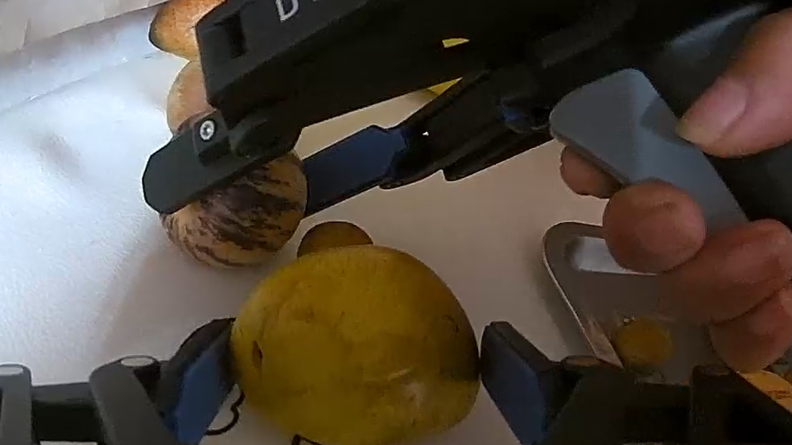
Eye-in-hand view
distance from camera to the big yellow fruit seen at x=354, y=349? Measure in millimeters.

In this image, the depth of the big yellow fruit seen at x=354, y=349 is roughly 126 mm.

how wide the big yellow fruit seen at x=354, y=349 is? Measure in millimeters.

In reality, the big yellow fruit seen at x=354, y=349 is 60 mm wide.

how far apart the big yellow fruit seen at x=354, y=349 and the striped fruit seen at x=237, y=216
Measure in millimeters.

The real-world distance between the big yellow fruit seen at x=354, y=349 and the striped fruit seen at x=237, y=216 is approximately 59 mm.

